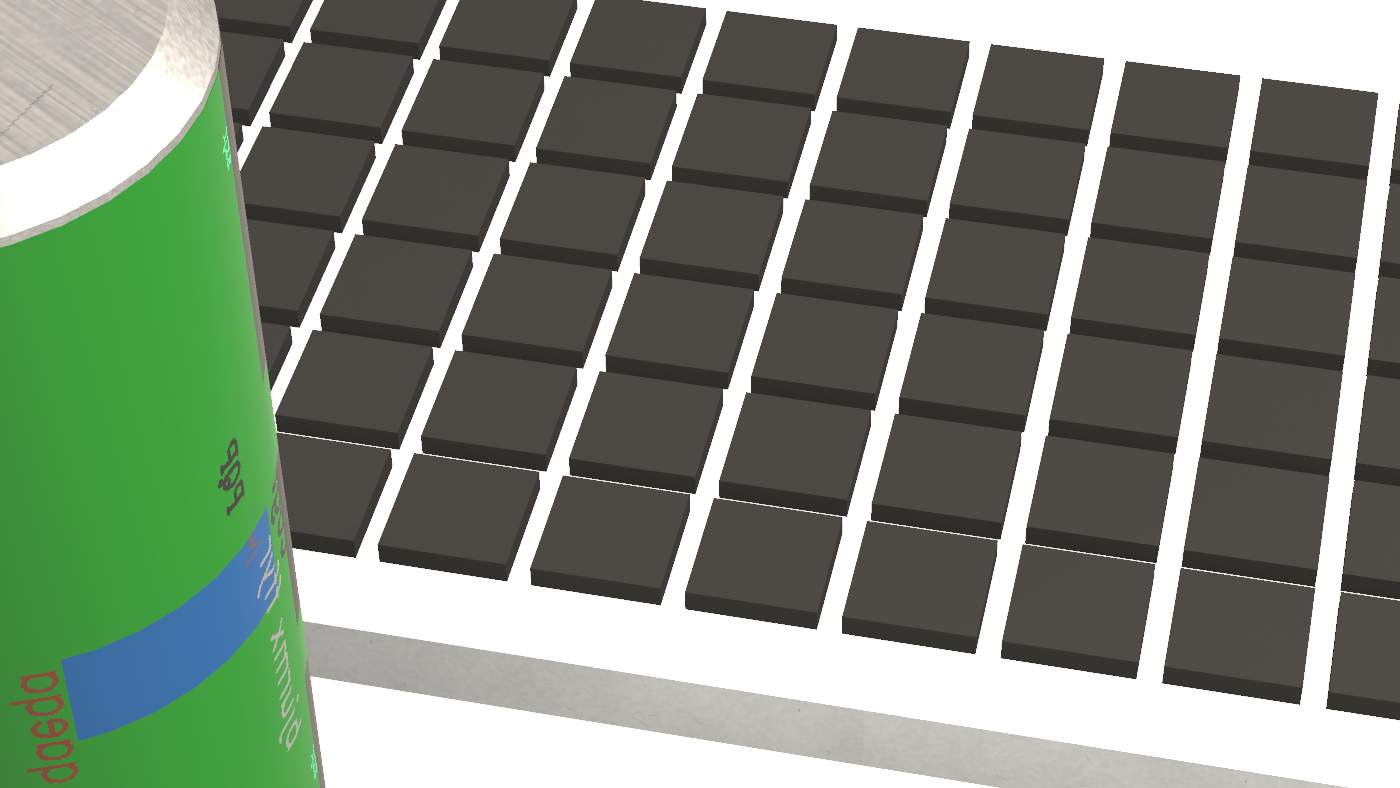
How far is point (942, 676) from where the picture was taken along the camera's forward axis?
40.1 cm

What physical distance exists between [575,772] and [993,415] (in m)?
0.070

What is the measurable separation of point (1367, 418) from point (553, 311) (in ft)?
0.342

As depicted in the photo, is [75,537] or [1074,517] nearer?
[75,537]

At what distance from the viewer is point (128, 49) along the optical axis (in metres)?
0.295

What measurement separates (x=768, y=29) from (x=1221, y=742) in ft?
0.456

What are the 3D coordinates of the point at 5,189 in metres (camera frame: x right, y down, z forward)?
(-0.057, -0.017, 0.284)

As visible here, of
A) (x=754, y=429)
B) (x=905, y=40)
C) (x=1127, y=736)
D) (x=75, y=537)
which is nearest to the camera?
(x=75, y=537)

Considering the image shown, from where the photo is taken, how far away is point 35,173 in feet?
0.935

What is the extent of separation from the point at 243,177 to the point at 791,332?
8.0cm

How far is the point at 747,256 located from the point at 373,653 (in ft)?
0.252

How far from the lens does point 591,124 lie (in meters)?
0.471

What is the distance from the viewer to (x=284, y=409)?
431 millimetres

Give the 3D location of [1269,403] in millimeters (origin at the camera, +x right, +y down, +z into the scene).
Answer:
(71, 1, 429)

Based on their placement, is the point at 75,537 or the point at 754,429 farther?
the point at 754,429

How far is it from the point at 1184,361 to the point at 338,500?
10.8 centimetres

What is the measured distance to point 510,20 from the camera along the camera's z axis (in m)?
0.488

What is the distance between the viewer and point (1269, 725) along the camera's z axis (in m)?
0.395

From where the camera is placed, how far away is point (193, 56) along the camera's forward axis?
11.73 inches

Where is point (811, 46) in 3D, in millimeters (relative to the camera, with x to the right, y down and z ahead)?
(16, -49, 482)

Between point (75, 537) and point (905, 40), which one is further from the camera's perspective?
point (905, 40)

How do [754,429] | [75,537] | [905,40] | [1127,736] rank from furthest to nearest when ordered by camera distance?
[905,40], [754,429], [1127,736], [75,537]

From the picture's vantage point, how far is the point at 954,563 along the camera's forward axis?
1.346ft
